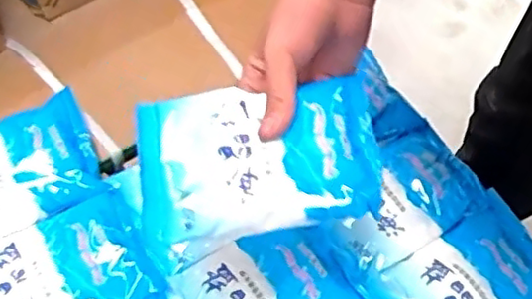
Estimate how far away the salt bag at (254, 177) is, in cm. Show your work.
Edges: (141, 183), (376, 141)
Real span ≈ 16.6 cm
Span in pixels = √((376 − 141)² + (183 − 141)²) = 239 px
Focal length ≈ 650 px
Distance from the camera = focal length × real span ÷ span in pixels = 650 × 16.6 ÷ 239 = 45.1 cm
